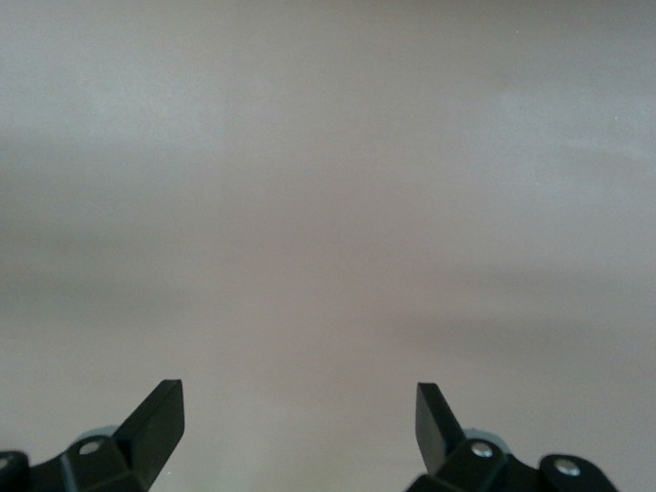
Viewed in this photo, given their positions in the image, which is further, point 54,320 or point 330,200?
point 54,320

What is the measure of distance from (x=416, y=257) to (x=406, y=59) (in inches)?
10.18

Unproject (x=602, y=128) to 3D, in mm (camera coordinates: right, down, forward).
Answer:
(355, -155, 513)

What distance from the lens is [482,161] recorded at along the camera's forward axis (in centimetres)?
52.4

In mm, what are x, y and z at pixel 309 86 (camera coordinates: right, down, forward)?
(-28, -209, 513)

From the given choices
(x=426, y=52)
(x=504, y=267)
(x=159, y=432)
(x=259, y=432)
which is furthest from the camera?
(x=259, y=432)

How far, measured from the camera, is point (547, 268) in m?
0.545

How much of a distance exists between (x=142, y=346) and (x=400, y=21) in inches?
22.38

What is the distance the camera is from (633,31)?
19.39 inches

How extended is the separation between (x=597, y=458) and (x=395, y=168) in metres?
0.531

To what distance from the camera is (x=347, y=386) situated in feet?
1.905

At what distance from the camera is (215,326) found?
1.865ft

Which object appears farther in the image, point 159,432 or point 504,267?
point 504,267

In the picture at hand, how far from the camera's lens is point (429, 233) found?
1.775 feet

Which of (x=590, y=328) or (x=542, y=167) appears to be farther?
(x=590, y=328)

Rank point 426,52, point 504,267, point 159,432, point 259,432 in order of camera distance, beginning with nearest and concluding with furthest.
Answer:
point 159,432 → point 426,52 → point 504,267 → point 259,432

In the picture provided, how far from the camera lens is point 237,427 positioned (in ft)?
1.956

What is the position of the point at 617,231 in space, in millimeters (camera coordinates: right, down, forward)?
(391, -22, 535)

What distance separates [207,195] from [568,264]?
1.655 feet

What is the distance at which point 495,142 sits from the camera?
20.44 inches

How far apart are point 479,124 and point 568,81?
0.405 ft

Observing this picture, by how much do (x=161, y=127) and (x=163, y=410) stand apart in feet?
1.573

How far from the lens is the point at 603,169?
20.53 inches
